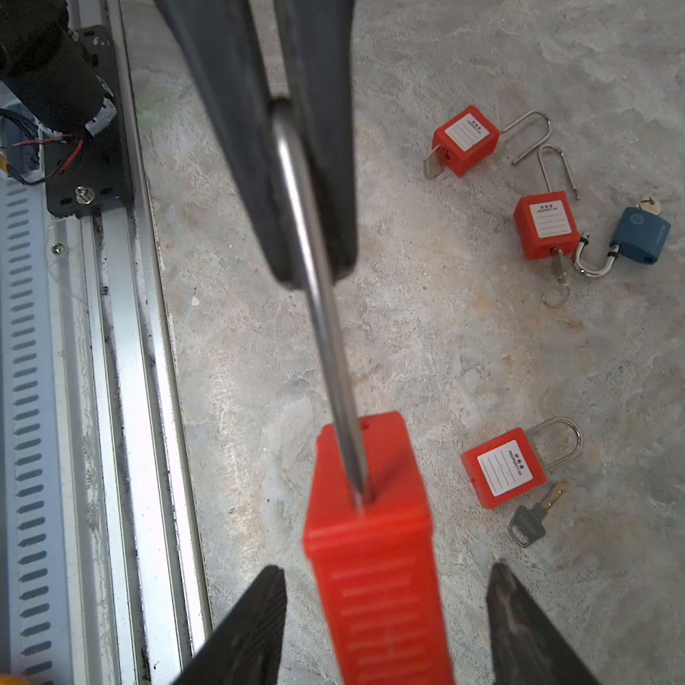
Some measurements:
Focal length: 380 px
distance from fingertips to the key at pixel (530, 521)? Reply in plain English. From the fingertips, the distance to the key at pixel (530, 521) comes to 21.8cm.
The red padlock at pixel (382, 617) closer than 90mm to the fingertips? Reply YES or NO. YES.
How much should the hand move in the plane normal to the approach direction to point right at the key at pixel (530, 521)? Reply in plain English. To line the gripper up with the key at pixel (530, 521) in its own frame, it should move 11.3cm right and 12.7cm down.
